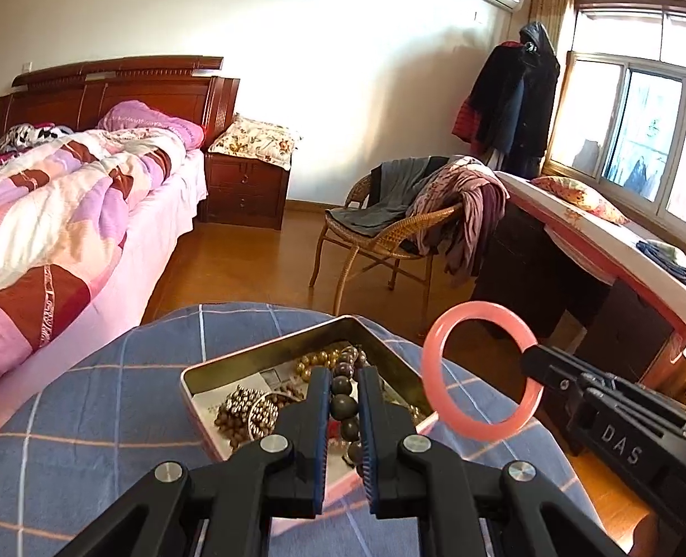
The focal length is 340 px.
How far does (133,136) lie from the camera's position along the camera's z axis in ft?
4.720

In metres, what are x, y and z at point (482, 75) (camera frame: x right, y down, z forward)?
(0.932, -1.360, 1.875)

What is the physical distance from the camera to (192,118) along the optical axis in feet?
6.102

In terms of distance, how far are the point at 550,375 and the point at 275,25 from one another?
255.3 cm

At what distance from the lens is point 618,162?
5.596 feet

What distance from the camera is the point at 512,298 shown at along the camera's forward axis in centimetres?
150.7

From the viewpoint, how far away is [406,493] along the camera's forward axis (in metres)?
0.062

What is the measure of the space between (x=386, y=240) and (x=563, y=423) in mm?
1039

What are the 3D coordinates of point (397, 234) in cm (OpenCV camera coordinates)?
(18.9, -15.3, 118.1)

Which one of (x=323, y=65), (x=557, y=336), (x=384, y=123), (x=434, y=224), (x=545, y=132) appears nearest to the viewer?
(x=434, y=224)

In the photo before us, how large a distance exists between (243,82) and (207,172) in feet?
2.368

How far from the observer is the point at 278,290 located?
1652 mm

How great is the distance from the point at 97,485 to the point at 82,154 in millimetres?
1589

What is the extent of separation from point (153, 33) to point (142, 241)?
6.142ft

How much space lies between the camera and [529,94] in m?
1.752

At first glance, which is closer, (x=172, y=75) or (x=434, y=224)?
(x=434, y=224)

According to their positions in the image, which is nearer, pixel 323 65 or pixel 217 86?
pixel 217 86

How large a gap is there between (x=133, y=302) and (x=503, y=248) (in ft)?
5.238

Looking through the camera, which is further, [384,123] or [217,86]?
[384,123]

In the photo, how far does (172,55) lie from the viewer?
175.3 centimetres

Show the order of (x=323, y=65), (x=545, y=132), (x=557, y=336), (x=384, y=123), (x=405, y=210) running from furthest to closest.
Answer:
(x=384, y=123)
(x=323, y=65)
(x=545, y=132)
(x=557, y=336)
(x=405, y=210)

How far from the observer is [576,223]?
1.071m

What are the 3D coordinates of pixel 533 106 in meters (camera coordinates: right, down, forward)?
(1.221, -1.112, 1.772)
